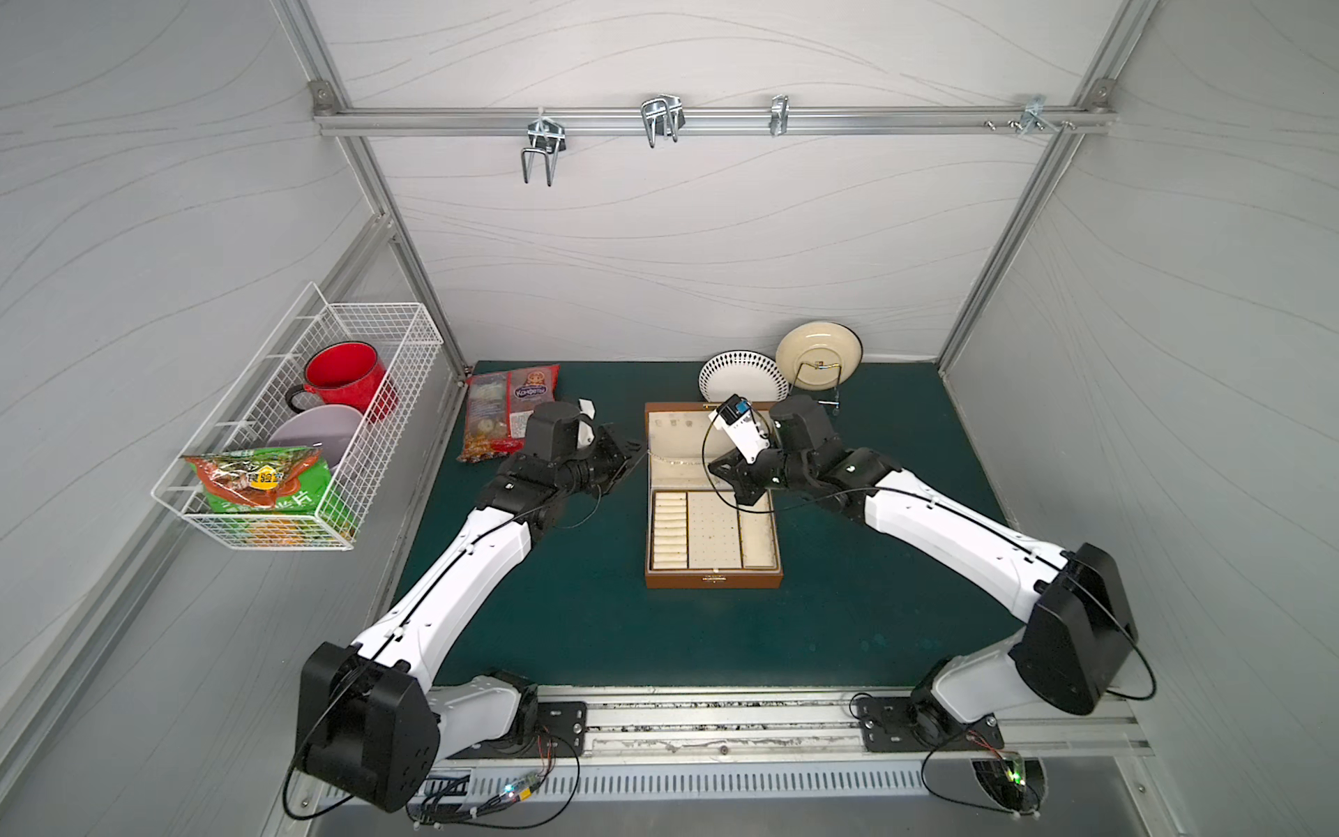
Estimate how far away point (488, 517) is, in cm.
54.2
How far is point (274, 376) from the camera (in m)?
0.665
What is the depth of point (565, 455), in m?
0.629
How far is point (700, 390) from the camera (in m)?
1.143
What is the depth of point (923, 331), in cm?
120.1
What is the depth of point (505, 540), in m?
0.526
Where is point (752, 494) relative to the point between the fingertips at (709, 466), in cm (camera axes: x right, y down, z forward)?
5.5, 2.8, -8.8
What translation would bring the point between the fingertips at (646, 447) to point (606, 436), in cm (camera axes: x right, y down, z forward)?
-4.8, -2.2, -9.4
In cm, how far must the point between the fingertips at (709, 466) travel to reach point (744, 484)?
10.9
